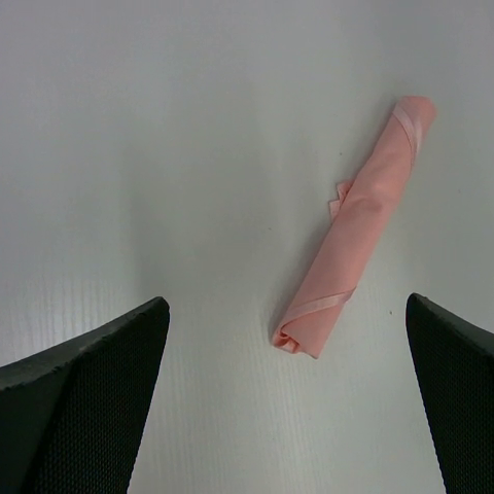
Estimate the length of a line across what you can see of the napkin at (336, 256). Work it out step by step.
Real span: about 26.3 cm
Opposite edges: (288, 352), (417, 97)
Span in pixels = sqrt((417 - 288)^2 + (352 - 97)^2) = 286 px
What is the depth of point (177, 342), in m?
0.305
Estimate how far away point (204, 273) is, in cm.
31.7
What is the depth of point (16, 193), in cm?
27.9
